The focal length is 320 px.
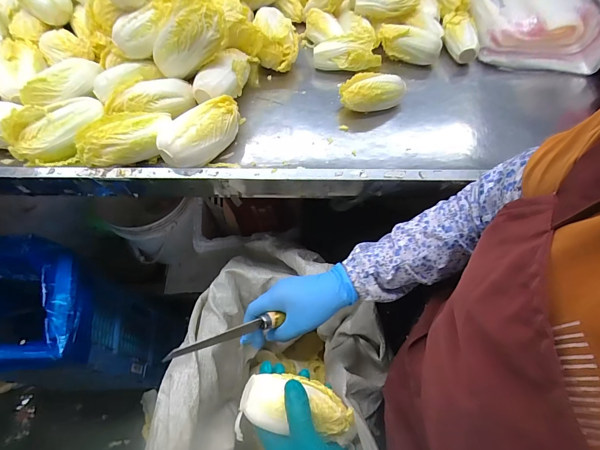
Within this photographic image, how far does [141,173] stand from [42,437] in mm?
1093

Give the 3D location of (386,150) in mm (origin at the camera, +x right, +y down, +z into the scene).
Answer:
(139, -120, 522)

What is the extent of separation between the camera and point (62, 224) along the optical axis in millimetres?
1009

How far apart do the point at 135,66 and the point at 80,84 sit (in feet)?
0.325

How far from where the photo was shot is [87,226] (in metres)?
1.039

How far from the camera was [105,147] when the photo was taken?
0.471 metres

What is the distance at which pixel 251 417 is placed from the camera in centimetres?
30.7

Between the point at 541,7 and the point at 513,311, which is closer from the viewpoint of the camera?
the point at 513,311

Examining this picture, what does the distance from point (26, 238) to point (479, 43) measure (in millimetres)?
984

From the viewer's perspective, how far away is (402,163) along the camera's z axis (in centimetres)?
50.5

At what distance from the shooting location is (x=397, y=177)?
0.456 m

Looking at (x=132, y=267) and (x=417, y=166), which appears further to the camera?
(x=132, y=267)

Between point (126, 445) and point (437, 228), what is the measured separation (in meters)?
1.186

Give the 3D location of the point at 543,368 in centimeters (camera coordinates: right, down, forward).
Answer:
(14.9, 8.8, 19.9)

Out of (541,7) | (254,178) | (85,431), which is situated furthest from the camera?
(85,431)

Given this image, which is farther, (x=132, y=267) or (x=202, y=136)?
(x=132, y=267)

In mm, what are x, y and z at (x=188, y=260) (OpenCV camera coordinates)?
(-374, 118, 1090)

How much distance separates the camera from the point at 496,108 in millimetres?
565

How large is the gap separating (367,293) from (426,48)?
18.92 inches

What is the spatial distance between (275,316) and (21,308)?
0.851 metres

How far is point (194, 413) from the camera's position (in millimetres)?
513

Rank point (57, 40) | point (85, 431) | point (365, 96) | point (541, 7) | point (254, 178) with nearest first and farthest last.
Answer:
1. point (254, 178)
2. point (365, 96)
3. point (57, 40)
4. point (541, 7)
5. point (85, 431)

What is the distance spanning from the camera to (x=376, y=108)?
0.553m
